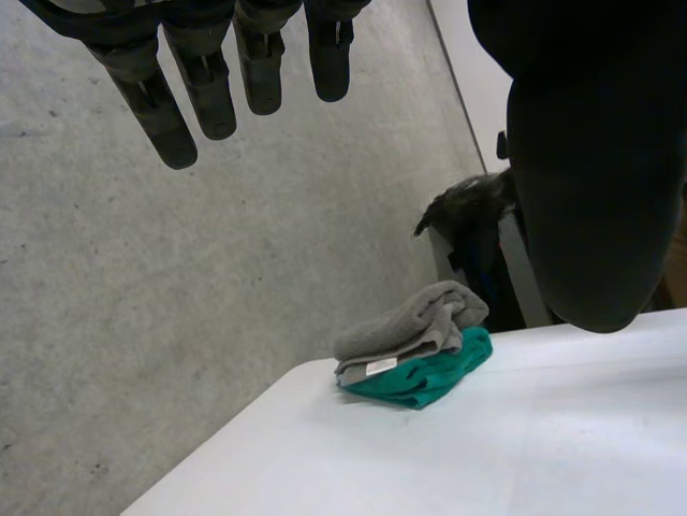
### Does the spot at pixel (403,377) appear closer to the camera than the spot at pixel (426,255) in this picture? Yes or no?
yes

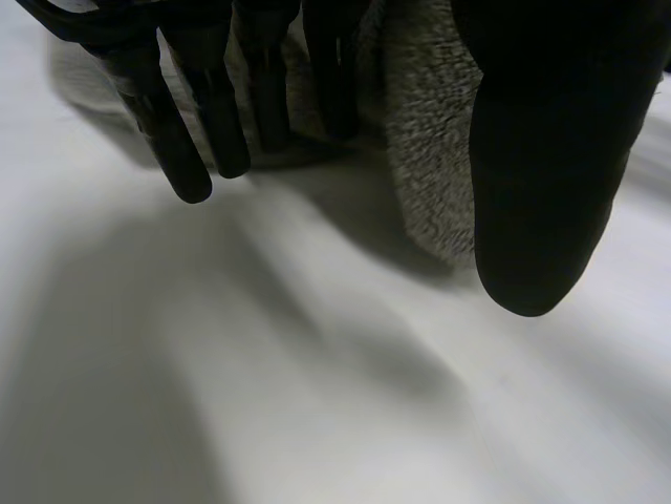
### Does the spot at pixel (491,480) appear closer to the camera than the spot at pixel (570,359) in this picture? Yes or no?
yes

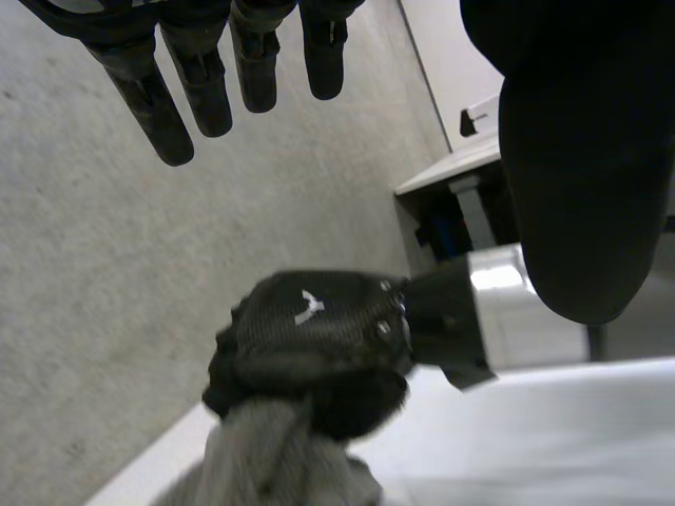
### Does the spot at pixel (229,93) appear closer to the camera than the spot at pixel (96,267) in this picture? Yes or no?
no

